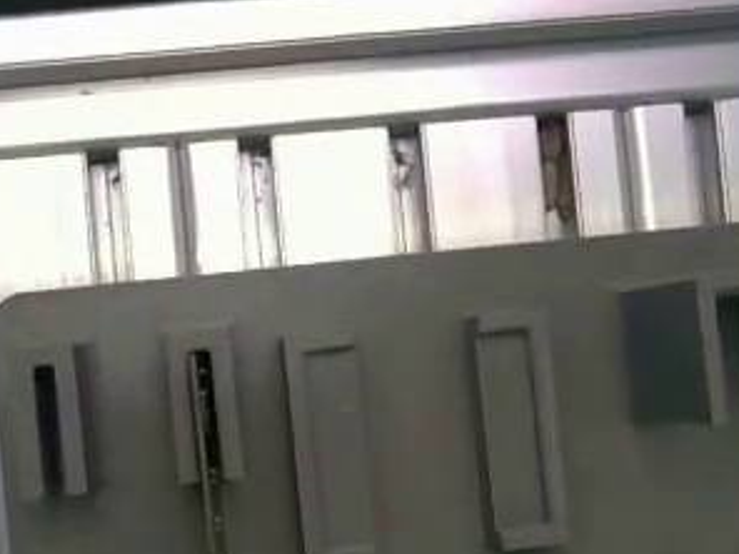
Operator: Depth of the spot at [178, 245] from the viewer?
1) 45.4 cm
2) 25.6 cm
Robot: 2
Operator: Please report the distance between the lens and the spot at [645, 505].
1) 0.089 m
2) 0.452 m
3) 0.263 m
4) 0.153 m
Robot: 3
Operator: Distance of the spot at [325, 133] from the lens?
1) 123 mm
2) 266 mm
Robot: 2
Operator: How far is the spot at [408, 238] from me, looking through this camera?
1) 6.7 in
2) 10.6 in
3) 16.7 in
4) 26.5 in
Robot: 2
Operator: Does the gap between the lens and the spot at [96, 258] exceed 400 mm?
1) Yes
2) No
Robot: 2
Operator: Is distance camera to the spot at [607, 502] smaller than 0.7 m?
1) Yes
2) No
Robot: 1
